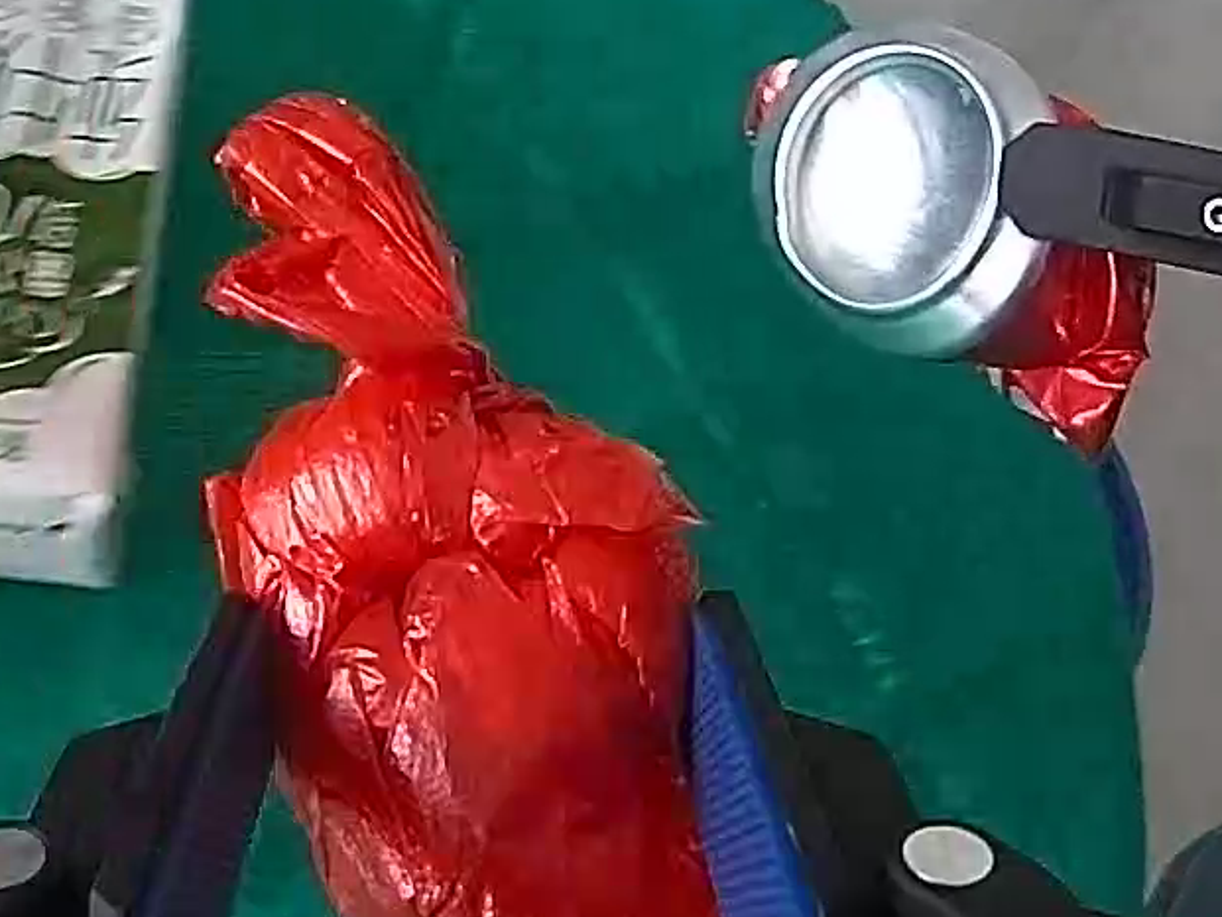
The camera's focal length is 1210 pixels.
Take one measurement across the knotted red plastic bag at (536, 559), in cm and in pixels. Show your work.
True size ≈ 4.3 cm
Edges: (283, 642), (689, 510)
Size in the image = sqrt((689 - 283)^2 + (642 - 510)^2) = 427 px
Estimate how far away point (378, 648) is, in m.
0.109
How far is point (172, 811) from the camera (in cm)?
8.1
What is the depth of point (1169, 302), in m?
1.104
